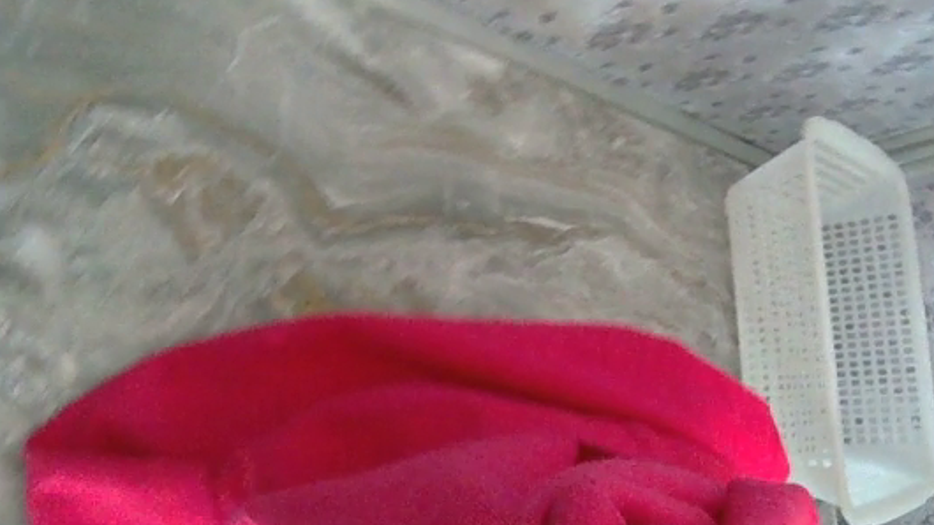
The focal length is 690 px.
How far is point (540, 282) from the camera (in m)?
0.473
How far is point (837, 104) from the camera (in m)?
0.673
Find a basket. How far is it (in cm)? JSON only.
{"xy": [855, 335], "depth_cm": 76.6}
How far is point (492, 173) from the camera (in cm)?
45.3
